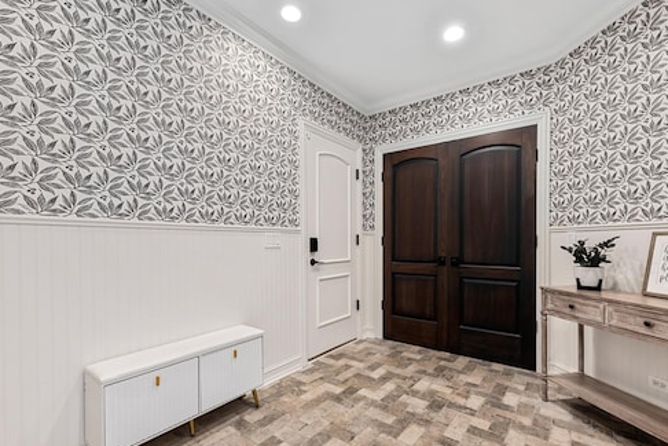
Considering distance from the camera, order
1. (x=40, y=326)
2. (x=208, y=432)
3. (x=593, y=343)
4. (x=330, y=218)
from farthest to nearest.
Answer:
1. (x=330, y=218)
2. (x=593, y=343)
3. (x=208, y=432)
4. (x=40, y=326)

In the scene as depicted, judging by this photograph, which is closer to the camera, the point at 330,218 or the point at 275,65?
the point at 275,65

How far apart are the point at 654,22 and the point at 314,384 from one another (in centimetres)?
333

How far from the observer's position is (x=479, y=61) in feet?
9.21

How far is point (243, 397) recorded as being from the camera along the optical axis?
2.28 meters

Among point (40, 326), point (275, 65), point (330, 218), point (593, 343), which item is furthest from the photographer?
point (330, 218)

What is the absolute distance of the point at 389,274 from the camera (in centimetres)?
352

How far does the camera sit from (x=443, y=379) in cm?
246

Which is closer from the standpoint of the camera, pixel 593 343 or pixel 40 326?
pixel 40 326

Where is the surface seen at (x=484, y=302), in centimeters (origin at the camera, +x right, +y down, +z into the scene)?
(141, 75, 285)

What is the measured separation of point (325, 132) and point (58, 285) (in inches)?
93.3

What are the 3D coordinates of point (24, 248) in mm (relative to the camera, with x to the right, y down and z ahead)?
(-1376, 121, 1465)

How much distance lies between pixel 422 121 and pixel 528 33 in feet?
3.76

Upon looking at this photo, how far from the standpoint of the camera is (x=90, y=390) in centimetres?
155

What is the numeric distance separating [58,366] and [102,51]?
5.22ft

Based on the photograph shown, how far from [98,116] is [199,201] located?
2.21ft

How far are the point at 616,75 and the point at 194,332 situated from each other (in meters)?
3.35

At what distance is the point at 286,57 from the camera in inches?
108

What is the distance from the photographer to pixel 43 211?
153 cm

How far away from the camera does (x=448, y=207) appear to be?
3093 millimetres

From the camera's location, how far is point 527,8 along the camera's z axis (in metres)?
2.20

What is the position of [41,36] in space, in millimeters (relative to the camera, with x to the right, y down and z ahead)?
(-1338, -849, 1566)

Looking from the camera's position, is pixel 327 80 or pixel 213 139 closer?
pixel 213 139
